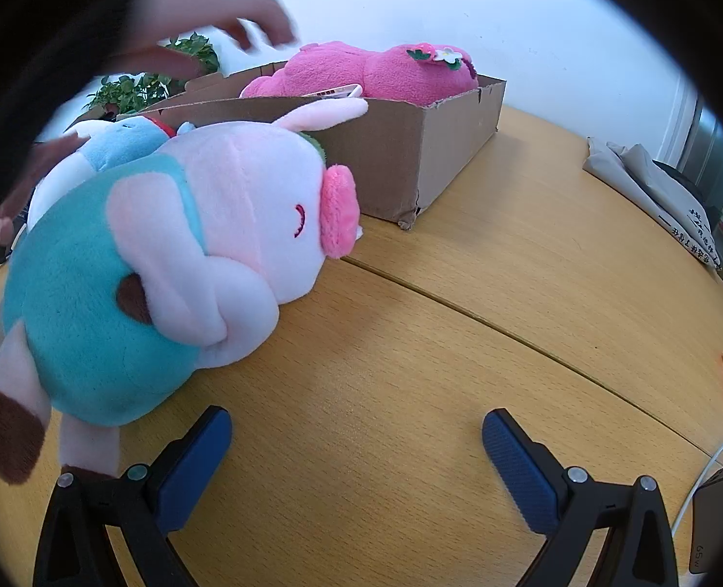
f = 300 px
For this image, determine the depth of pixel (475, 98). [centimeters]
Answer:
Roughly 20.4 centimeters.
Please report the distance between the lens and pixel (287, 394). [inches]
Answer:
It's about 4.6 inches away.
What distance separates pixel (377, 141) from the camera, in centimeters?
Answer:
About 15.5 centimeters.
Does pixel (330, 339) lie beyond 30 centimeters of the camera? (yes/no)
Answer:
no
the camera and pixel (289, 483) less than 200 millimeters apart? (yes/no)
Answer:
yes
